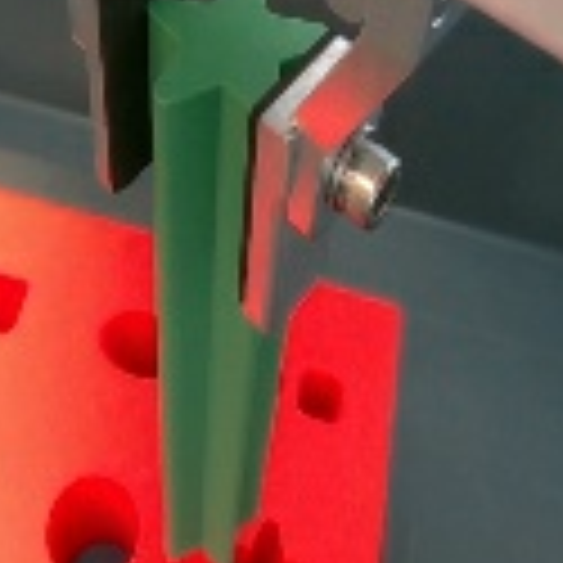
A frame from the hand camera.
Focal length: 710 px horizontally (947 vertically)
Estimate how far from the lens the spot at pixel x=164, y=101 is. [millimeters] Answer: About 125 mm from the camera.
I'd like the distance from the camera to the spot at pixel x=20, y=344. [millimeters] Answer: I'd say 294 mm.
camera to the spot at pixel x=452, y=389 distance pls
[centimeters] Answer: It's about 37.8 cm away.
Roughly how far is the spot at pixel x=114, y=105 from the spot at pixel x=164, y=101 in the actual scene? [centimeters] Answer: Close to 2.1 cm.
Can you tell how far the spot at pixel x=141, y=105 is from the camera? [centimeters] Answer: Looks like 14.8 cm.
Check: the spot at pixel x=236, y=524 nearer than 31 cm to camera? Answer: yes
